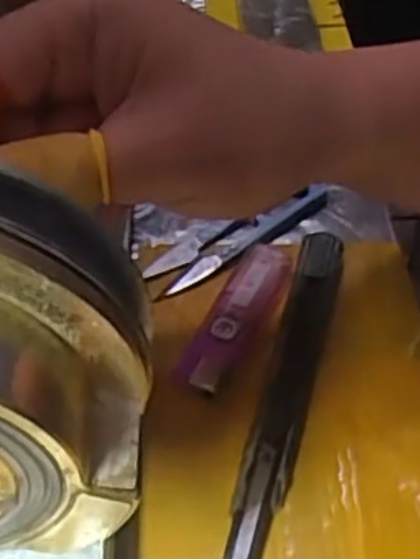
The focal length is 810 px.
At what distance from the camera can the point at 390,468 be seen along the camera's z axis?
0.321m

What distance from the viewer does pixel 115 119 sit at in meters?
0.229

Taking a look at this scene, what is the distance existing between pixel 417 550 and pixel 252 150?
15.8 cm

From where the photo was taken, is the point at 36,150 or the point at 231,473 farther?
the point at 231,473

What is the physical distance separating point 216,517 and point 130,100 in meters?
0.160

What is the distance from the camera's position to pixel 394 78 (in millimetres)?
280

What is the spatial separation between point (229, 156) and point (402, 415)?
152 mm

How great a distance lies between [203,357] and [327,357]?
0.172 feet

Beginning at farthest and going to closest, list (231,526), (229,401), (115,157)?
(229,401)
(231,526)
(115,157)

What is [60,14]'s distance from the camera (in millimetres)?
227

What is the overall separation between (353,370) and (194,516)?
88 mm

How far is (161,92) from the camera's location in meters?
0.231

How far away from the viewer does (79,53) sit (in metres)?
0.229

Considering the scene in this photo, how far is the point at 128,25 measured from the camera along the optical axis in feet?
0.767

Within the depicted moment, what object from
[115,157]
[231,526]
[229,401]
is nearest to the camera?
[115,157]

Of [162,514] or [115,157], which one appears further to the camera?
[162,514]

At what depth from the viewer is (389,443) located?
1.071 feet

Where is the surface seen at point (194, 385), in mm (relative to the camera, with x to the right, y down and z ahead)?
(-6, 41, 332)

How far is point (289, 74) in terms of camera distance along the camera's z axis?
258mm

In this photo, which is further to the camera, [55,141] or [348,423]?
[348,423]

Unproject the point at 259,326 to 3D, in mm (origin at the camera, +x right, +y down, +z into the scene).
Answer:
(21, 19, 351)

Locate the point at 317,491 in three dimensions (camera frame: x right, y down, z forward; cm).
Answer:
(3.9, 7.6, 31.2)

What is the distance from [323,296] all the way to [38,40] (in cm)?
18.2
